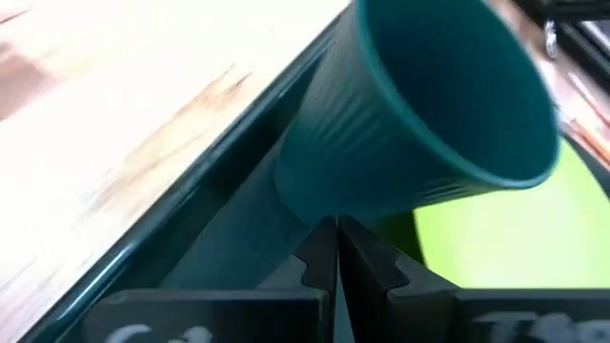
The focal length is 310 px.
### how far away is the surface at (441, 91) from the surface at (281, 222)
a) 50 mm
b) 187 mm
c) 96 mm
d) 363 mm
c

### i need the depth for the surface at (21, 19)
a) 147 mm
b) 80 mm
a

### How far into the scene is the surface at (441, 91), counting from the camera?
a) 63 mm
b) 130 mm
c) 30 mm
b

